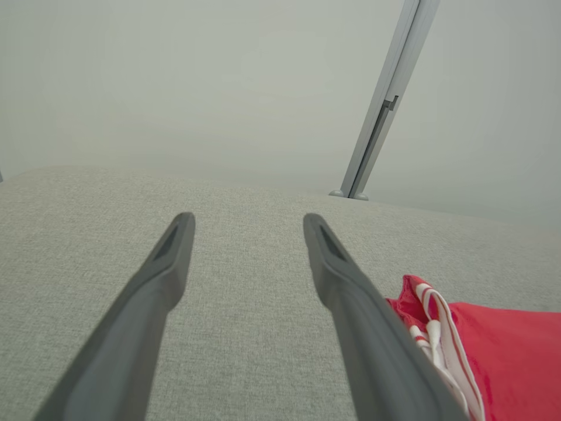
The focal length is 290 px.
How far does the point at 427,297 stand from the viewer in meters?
0.231

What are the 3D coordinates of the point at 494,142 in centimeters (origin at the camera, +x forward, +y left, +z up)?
(75.2, -54.3, 17.4)

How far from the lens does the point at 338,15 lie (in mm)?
584

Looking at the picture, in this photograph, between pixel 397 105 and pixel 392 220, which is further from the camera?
pixel 397 105

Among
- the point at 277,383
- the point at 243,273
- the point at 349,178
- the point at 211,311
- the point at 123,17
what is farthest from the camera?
the point at 349,178

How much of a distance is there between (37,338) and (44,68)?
2.349ft

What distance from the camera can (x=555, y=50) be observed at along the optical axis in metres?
0.637

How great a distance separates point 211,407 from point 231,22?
0.661 metres

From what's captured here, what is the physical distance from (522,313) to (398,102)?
54.4 cm

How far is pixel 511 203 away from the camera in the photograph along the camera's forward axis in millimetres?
852

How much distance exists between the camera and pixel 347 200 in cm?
48.0

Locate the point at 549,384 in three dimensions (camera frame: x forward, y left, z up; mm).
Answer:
(221, -202, -131)

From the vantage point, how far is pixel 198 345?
211 millimetres

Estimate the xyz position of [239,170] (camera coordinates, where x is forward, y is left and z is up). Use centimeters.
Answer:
(76.7, 11.1, 10.9)

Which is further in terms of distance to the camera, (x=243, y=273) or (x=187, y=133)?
(x=187, y=133)

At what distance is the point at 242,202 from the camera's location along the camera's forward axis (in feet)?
1.342

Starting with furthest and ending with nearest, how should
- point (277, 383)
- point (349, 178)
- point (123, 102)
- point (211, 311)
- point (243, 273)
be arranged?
1. point (349, 178)
2. point (123, 102)
3. point (243, 273)
4. point (211, 311)
5. point (277, 383)

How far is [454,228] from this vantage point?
461mm

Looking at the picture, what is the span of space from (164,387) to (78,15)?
74.7 centimetres

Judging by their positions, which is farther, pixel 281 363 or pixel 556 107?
pixel 556 107

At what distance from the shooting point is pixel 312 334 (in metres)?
0.240

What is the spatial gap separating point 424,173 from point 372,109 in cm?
24.4

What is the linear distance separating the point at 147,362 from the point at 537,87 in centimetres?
94.0
